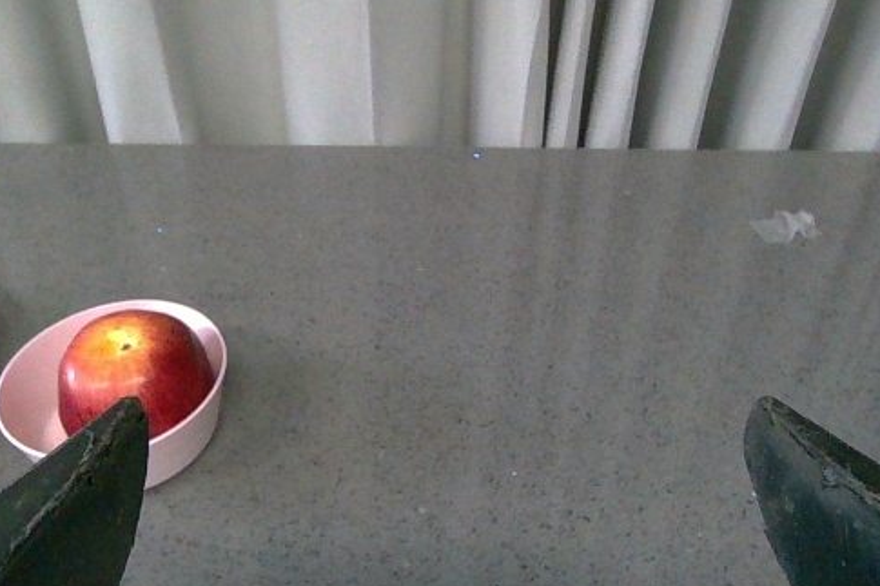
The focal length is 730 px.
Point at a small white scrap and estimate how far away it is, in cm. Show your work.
Position in the image: (775, 229)
Opposite edges: (752, 226), (815, 226)
Size in pixels = 815 - 752 = 63 px
Physical size ~ 5.3 cm
Distance from the camera = focal length * physical size / size in pixels = 730 * 5.3 / 63 = 61.4 cm
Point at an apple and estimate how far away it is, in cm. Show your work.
Position in the image: (129, 354)
Opposite edges: (58, 369), (214, 376)
Size in pixels = sqrt((214 - 58)**2 + (376 - 369)**2) = 156 px
Physical size ~ 7.8 cm
Distance from the camera = focal length * physical size / size in pixels = 730 * 7.8 / 156 = 36.5 cm
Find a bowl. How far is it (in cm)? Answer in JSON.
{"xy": [26, 410], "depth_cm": 38.9}
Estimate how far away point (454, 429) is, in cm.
40.9
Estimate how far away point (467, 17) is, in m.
0.670
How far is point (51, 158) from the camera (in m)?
0.724
